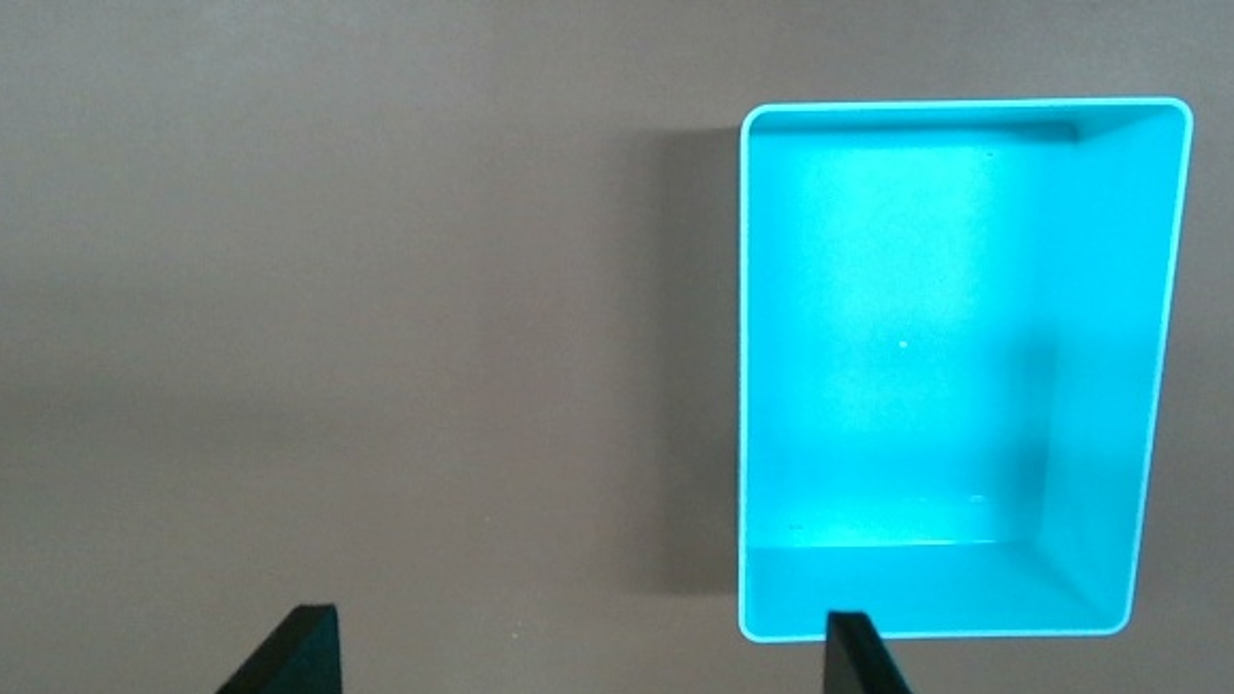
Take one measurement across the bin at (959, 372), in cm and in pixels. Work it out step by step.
True size ≈ 25.2 cm
Opposite edges: (740, 369), (1163, 371)
Apparent size = √((1163 − 740)² + (371 − 369)²) = 423 px
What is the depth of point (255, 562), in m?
0.605
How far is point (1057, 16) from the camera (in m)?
0.522
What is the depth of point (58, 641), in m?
0.620
